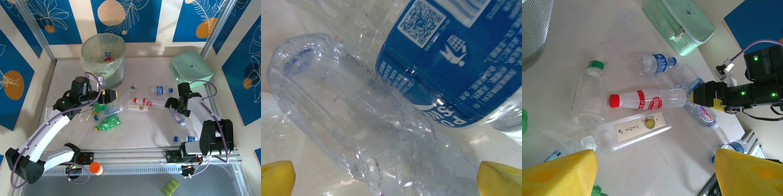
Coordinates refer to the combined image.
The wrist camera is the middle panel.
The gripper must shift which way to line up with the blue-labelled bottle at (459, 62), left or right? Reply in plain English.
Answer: With the gripper as reference, the blue-labelled bottle at (459, 62) sits to the right.
